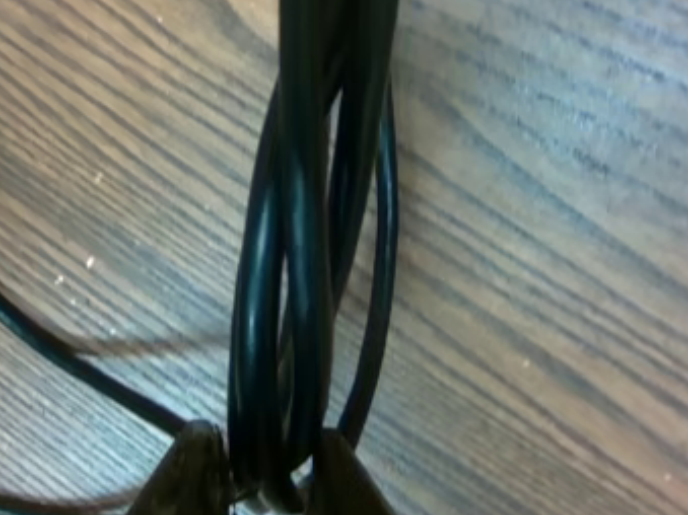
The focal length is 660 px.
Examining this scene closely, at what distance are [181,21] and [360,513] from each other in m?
0.128

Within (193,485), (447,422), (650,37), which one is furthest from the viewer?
(447,422)

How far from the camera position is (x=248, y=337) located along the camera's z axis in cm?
7.7

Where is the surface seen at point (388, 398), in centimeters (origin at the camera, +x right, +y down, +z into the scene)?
(1.1, 3.5, 16.8)

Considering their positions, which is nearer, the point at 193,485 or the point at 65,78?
the point at 193,485

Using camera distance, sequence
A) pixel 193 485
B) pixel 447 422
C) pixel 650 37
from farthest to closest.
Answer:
pixel 447 422 → pixel 650 37 → pixel 193 485

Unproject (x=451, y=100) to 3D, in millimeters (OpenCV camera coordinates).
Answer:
(24, -36, 153)

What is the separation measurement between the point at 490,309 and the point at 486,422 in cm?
2.8

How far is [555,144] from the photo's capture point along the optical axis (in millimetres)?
153

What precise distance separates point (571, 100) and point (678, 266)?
4.4cm

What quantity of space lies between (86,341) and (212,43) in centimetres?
8.6

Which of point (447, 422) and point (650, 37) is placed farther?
point (447, 422)

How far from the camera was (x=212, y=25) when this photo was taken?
0.511 feet

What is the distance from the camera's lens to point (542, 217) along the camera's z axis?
156mm

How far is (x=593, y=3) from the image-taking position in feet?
0.481

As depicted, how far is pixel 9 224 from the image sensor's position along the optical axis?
17.1cm

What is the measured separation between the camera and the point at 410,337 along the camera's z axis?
16.5cm

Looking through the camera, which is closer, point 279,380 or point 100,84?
point 279,380

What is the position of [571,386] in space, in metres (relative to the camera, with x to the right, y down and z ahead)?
(0.053, 0.030, 0.163)

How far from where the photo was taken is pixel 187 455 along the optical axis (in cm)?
8.0

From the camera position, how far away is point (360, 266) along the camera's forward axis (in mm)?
162

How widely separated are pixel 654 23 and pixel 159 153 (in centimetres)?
11.8
